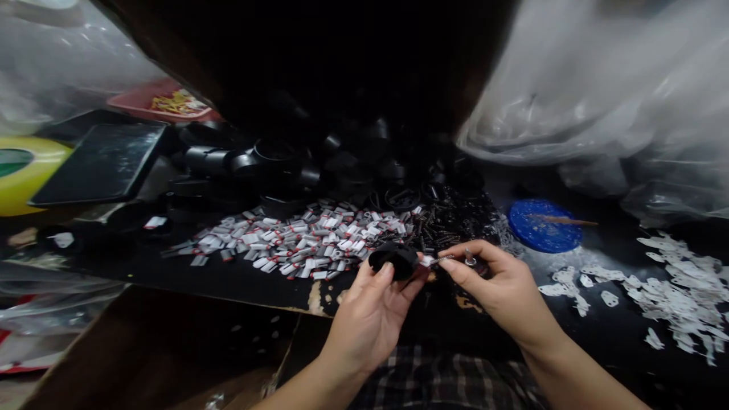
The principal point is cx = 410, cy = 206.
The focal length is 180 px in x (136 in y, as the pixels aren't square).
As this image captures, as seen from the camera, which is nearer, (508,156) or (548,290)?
(548,290)

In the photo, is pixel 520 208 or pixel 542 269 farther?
pixel 520 208

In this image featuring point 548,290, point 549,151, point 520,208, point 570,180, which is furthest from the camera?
point 570,180

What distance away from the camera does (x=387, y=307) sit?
193 millimetres

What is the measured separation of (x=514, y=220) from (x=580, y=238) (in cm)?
12.4

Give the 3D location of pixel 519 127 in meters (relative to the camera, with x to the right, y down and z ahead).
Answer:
(0.179, -0.172, 0.303)

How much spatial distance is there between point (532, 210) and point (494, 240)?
0.397ft

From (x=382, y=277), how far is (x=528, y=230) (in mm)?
255

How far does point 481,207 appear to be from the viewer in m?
0.312

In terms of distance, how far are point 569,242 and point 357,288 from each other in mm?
346

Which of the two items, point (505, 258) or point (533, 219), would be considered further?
point (533, 219)

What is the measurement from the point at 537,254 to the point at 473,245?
7.32 inches

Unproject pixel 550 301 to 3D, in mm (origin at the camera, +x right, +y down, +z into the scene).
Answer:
(197, 186, 259)

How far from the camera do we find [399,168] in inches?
10.52

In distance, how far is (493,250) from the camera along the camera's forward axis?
17.6 cm

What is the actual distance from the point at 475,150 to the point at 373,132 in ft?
0.589

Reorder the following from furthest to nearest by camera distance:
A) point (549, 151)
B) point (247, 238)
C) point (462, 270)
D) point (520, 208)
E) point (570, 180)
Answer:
point (570, 180), point (520, 208), point (549, 151), point (247, 238), point (462, 270)

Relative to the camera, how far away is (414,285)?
0.678 feet

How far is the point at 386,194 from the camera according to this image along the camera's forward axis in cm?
25.9

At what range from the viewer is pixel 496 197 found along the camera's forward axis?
1.154ft

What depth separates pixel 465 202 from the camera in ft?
1.000

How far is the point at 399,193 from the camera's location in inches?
10.36

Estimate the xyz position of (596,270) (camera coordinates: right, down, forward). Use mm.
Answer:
(285, 138, 282)
